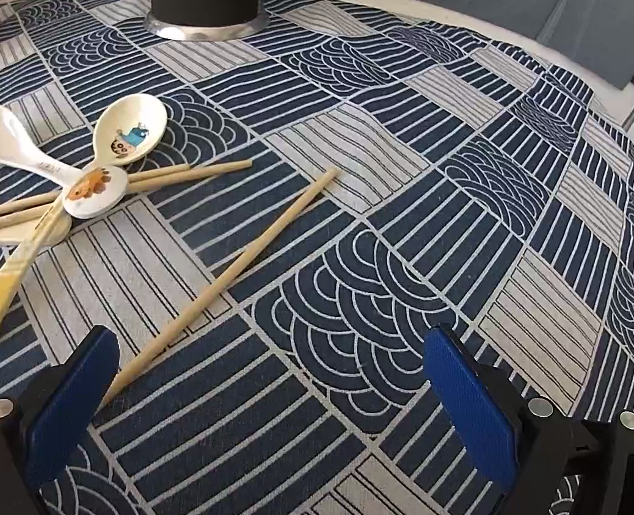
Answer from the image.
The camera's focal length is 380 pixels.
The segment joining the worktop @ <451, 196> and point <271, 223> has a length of 4.2 inches.
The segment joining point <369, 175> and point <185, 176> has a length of 3.8 inches.
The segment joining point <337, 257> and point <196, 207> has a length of 2.7 inches.
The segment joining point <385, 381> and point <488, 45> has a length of 17.0 inches.
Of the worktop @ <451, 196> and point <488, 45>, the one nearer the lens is the worktop @ <451, 196>.
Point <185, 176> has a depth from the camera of 6.7 inches.
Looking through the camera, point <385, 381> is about 5.5 inches away.
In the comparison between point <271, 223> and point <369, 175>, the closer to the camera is point <271, 223>.
